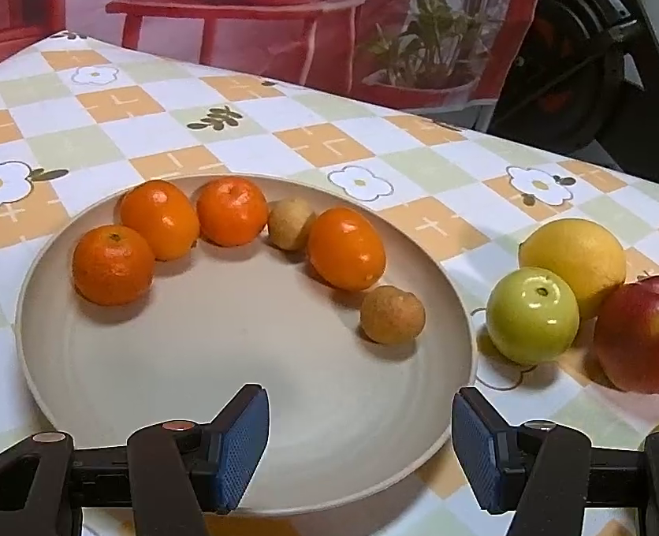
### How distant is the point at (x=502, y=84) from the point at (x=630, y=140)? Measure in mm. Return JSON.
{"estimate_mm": 341}

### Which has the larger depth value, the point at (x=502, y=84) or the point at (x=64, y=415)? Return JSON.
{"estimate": "point at (x=502, y=84)"}

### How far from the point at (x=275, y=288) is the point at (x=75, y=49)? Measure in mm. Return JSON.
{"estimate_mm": 362}

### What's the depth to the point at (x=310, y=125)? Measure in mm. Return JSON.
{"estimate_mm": 442}

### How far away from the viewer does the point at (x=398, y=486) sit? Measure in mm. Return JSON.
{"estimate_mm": 219}

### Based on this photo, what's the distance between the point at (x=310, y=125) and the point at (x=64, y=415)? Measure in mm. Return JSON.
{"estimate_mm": 307}

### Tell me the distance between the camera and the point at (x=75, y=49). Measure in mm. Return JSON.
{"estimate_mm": 489}

